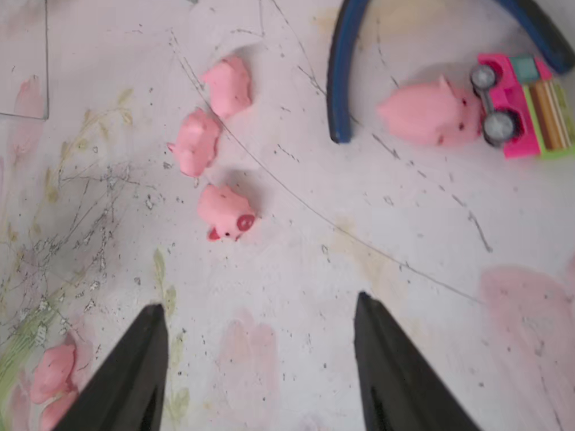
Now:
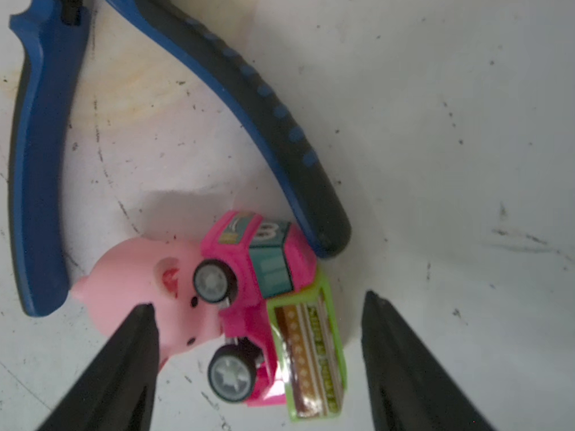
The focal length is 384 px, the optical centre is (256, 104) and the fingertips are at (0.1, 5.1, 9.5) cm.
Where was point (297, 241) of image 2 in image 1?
[540, 59]
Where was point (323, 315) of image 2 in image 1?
[562, 95]
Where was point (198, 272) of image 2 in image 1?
[473, 72]
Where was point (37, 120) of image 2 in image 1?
[350, 23]
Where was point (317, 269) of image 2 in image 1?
[554, 79]
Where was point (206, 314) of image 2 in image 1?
[471, 110]
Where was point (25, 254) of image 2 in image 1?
[336, 101]
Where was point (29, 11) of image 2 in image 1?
out of view
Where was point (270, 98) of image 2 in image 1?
out of view
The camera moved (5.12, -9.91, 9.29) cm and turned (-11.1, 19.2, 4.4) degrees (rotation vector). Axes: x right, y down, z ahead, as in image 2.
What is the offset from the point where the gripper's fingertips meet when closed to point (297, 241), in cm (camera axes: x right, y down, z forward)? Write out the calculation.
Same point in image 1: (540, 59)
Lens distortion: small
With the camera's turn undone = (540, 59) rotated by (11.1, -19.2, -4.4) degrees = (377, -21)
Disparity in y = -21 - 241 = -262 px
Pixels from centre = -21 - 104 = -125 px
Depth = (focal length × move down - pixels from centre × move ahead) / disparity = (384 × (-9.91) - (-125) × 9.29) / (-262) = (-3805.44 - (-1161.25)) / (-262) = -2644.19 / (-262) = 10.1 cm
Right of the camera ≈ 1.1 cm
Down from the camera ≈ 3.4 cm
Offset = (right, down, depth) - fingertips = (1.1, 3.4, 10.1) - (0.1, 5.1, 9.5) = (1.0, -1.7, 0.6) cm
Between the fingers? maybe
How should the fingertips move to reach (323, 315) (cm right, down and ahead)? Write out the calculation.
Same point in image 1: (562, 95)
Lens distortion: small
With the camera's turn undone = (562, 95) rotated by (11.1, -19.2, -4.4) degrees = (392, 11)
Disparity in y = 11 - 315 = -304 px
Pixels from centre = 11 - 104 = -93 px
Depth = (focal length × move down - pixels from centre × move ahead) / disparity = (384 × (-9.91) - (-93) × 9.29) / (-304) = (-3805.44 - (-863.97)) / (-304) = -2941.47 / (-304) = 9.7 cm
Right of the camera ≈ 1.7 cm
Down from the camera ≈ 5.0 cm
Offset = (right, down, depth) - fingertips = (1.7, 5.0, 9.7) - (0.1, 5.1, 9.5) = (1.6, -0.1, 0.2) cm
Between the fingers? yes
